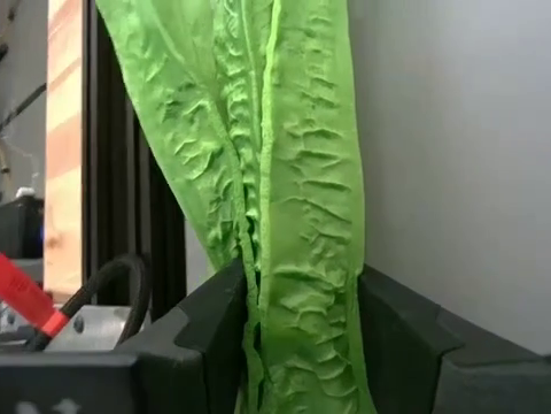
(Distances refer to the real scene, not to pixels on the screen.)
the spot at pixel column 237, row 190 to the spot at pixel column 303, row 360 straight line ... 4.3 cm.
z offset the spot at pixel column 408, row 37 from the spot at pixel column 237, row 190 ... 2.1 cm.
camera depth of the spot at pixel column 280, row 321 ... 8.6 cm.
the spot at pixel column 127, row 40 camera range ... 10.1 cm.
